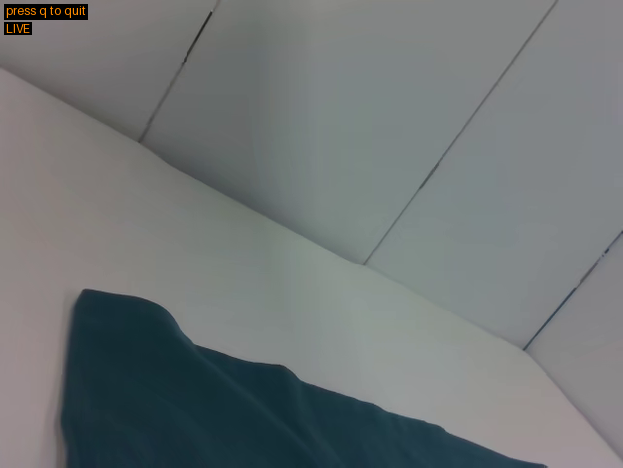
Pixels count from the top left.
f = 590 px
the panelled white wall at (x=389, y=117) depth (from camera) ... 854 mm.
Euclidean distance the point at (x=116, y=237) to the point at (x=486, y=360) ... 600 mm.
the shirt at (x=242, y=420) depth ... 393 mm.
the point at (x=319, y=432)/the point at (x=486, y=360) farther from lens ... The point at (x=486, y=360).
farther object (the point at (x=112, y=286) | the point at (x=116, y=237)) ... The point at (x=116, y=237).
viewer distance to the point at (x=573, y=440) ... 812 mm.
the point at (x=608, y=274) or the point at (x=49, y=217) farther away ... The point at (x=608, y=274).
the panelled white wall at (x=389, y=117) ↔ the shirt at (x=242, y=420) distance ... 569 mm.
